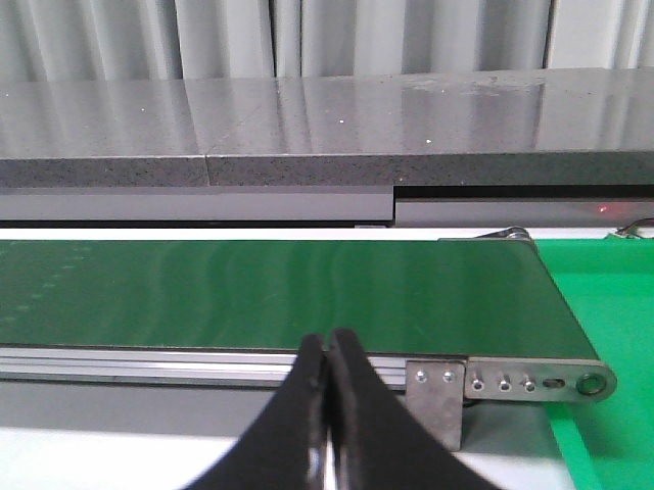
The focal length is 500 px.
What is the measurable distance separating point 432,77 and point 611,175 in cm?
58.0

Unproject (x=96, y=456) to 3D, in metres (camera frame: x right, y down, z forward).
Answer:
(-0.147, 0.144, 0.328)

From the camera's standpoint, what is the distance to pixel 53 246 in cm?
45.0

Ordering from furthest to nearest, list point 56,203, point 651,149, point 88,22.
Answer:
point 88,22 > point 56,203 > point 651,149

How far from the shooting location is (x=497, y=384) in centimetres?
28.9

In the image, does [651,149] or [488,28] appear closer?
[651,149]

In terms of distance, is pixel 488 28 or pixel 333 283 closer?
pixel 333 283

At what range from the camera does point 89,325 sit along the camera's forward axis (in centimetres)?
33.8

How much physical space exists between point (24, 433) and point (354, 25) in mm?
1046

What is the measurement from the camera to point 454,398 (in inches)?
11.86

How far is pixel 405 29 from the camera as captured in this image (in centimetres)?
110.1

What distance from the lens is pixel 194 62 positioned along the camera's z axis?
119.3 centimetres

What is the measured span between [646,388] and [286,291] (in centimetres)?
26.2

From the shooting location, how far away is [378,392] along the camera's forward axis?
0.279 ft

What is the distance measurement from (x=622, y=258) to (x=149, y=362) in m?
0.434

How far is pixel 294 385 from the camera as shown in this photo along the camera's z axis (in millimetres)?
88

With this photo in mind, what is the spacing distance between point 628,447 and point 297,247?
268mm

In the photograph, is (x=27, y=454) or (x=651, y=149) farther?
(x=651, y=149)

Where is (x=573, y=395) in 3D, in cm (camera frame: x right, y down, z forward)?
(14.2, 9.2, 28.8)

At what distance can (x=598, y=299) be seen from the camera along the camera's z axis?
45.4 centimetres

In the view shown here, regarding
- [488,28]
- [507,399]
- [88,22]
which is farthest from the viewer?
[88,22]

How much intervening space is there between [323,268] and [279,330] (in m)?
0.083

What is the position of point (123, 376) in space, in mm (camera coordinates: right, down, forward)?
(-127, 91, 321)
